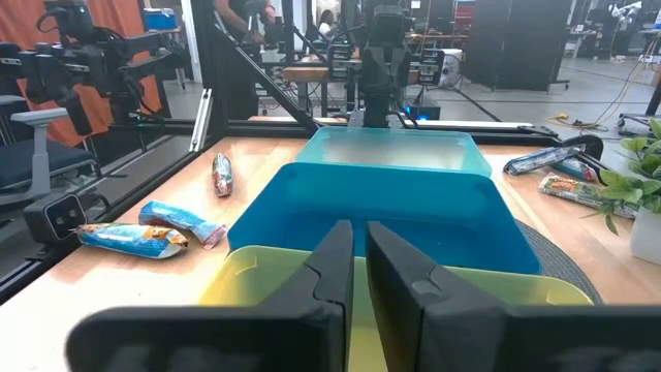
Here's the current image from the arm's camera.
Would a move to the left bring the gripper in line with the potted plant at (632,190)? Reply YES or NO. NO
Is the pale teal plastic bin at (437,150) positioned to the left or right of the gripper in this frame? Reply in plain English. In the photo, the pale teal plastic bin at (437,150) is found to the right of the gripper.
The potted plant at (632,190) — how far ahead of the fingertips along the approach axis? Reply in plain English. In the gripper's forward direction, the gap from the tips to the potted plant at (632,190) measures 20.3 centimetres.
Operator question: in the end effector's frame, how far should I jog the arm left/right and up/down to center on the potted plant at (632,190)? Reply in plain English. The in-plane displacement from the gripper axis to the potted plant at (632,190) amounts to 28.4 centimetres right and 6.4 centimetres down.
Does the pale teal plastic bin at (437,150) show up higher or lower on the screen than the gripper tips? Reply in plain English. In the image, the pale teal plastic bin at (437,150) appears higher than the gripper tips.
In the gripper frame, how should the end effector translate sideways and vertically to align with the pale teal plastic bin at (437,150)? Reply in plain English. Aligning the claw with the pale teal plastic bin at (437,150) in the end effector's frame takes 14.7 centimetres right and 7.1 centimetres down.
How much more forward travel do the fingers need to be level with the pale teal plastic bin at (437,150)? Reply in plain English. In the pointing direction, the distance still to close between the jaws and the pale teal plastic bin at (437,150) is 38.0 centimetres.
